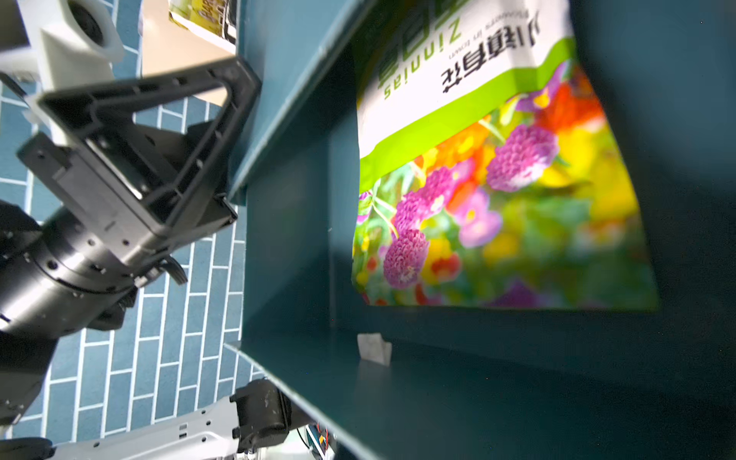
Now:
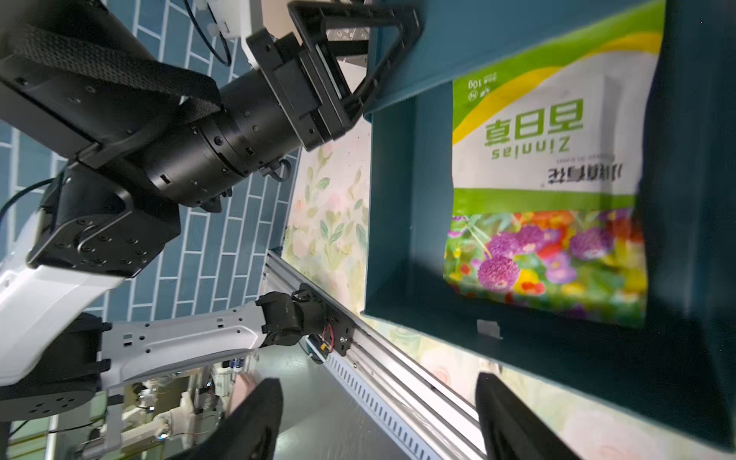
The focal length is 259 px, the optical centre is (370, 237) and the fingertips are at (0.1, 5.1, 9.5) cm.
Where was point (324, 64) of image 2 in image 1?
[104, 161]
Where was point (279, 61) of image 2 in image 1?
[58, 167]
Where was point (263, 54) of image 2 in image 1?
[38, 163]
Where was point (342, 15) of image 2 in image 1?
[130, 94]
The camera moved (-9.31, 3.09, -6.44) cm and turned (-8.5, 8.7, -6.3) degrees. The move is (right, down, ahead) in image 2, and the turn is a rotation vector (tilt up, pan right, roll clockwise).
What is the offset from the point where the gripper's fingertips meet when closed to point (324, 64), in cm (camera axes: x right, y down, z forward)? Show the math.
In image 1: (104, 161)
Lens distortion: small
With the camera's turn undone = (104, 161) rotated by (8.5, -8.7, 6.3) degrees = (-3, 55)
Shift in x = -3 − 324 = -327 px
Pixels from centre = -3 − 370 = -373 px
Depth = (focal length × move right − pixels from centre × move ahead) ÷ shift = (259 × (-9.31) − (-373) × (-6.44)) ÷ (-327) = (-2411.29 − 2402.12) ÷ (-327) = -4813.41 ÷ (-327) = 14.7 cm
Right of the camera ≈ -2.7 cm
Down from the camera ≈ -9.2 cm
Offset = (right, down, depth) − fingertips = (-2.7, -9.2, 14.7) − (0.1, 5.1, 9.5) = (-2.8, -14.3, 5.2) cm
Would closing now pinch that exact spot? no
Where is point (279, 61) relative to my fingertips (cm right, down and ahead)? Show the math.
In image 1: (58, 167)
Lens distortion: small
With the camera's turn undone = (58, 167) rotated by (8.5, -8.7, 6.3) degrees = (-77, 51)
Shift in x = -77 − 279 = -356 px
Pixels from centre = -77 − 370 = -447 px
Depth = (focal length × move right − pixels from centre × move ahead) ÷ shift = (259 × (-9.31) − (-447) × (-6.44)) ÷ (-356) = (-2411.29 − 2878.68) ÷ (-356) = -5289.97 ÷ (-356) = 14.9 cm
Right of the camera ≈ -5.3 cm
Down from the camera ≈ -9.5 cm
Offset = (right, down, depth) − fingertips = (-5.3, -9.5, 14.9) − (0.1, 5.1, 9.5) = (-5.4, -14.6, 5.4) cm
Would closing now pinch that exact spot? no
